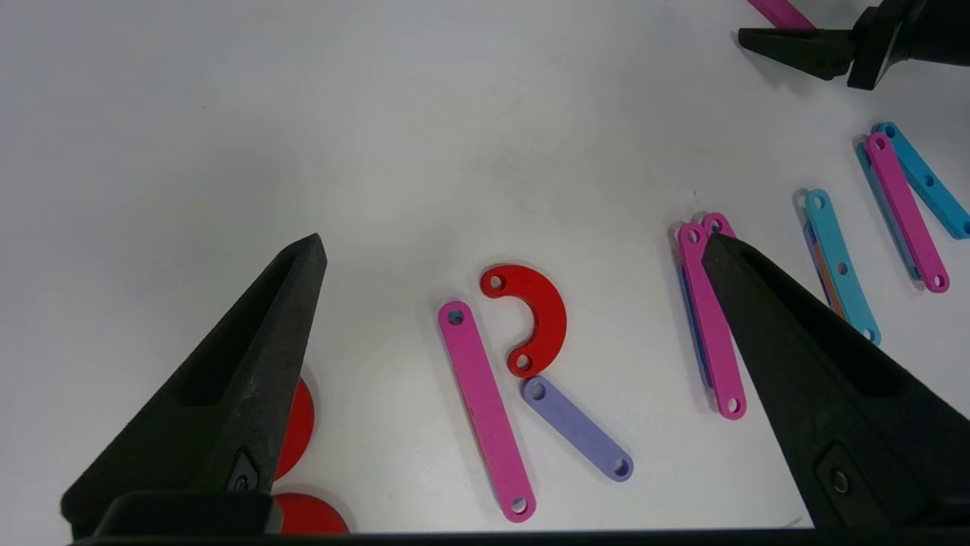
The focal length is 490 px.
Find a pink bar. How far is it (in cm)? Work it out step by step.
Position in the image: (887, 167)
Opposite edges: (873, 133), (940, 292)
Apparent size = √((940 − 873)² + (292 − 133)²) = 173 px
Physical size ≈ 13.1 cm
Distance from the camera = focal length × physical size ÷ apparent size = 490 × 13.1 ÷ 173 = 37.1 cm
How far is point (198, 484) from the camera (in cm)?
6.4
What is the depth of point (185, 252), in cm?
26.5
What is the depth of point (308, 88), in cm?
29.3
